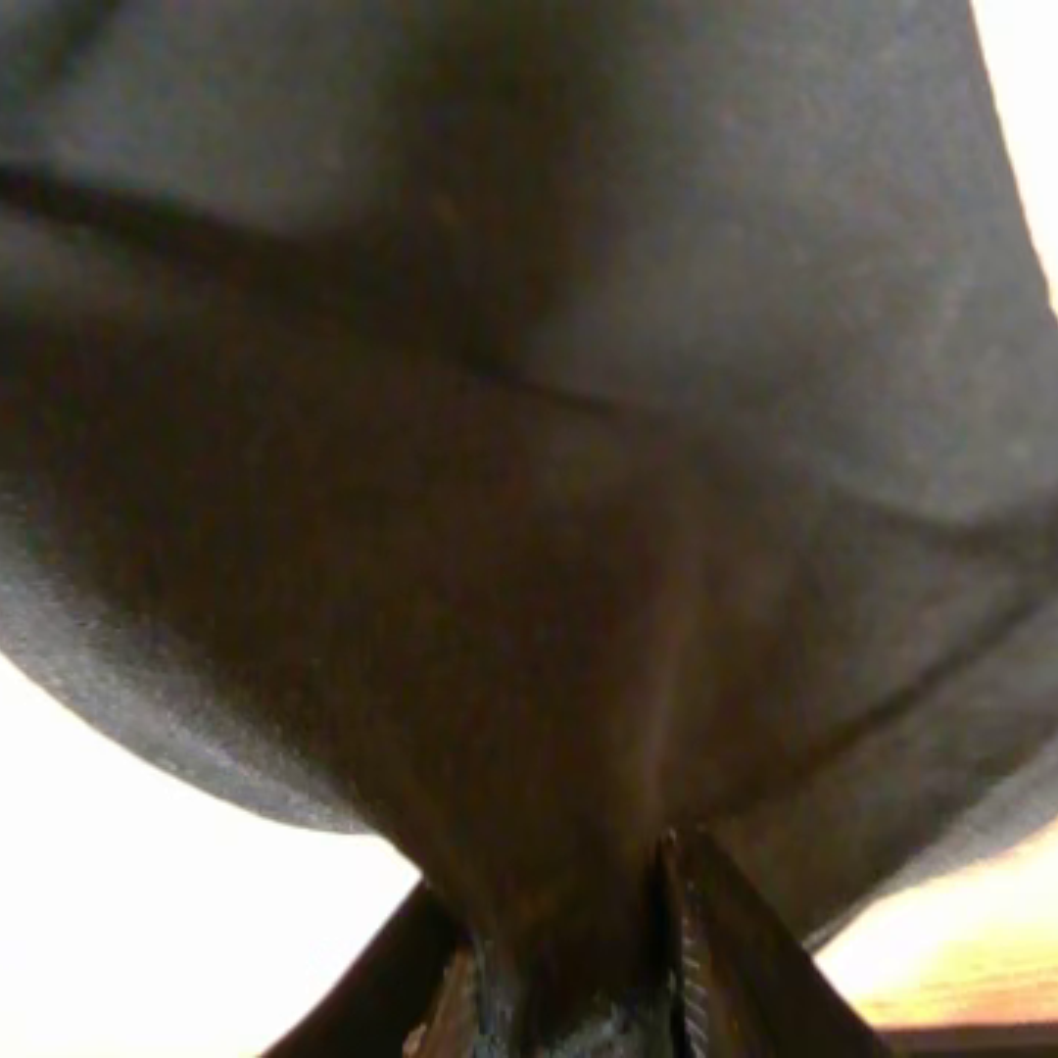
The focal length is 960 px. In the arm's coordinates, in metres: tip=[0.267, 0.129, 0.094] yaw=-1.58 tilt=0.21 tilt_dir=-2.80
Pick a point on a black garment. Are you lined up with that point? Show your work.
Black garment: pixel (424, 368)
Going straight down, the gripper lands at: (544, 383)
Offset right in the picture ≈ -0.022 m
Offset up in the picture ≈ 0.004 m
Picture right, in the arm's axes = (cos(yaw), sin(yaw)) = (cos(-1.58), sin(-1.58)) = (-0.009, -1.000)
Picture up, in the arm's axes = (-sin(yaw), cos(yaw)) = (1.000, -0.009)
Move = offset right · picture right + offset up · picture up = -0.022 · (-0.009, -1.000) + 0.004 · (1.000, -0.009) = (0.004, 0.022) m
Goal = tip + move = (0.267, 0.129) + (0.004, 0.022) = (0.271, 0.151) m
Distance to move = √(0.004² + 0.022²) = 0.022 m
Lined up (within 0.02 m)? 0.022 ≥ 0.02, so no
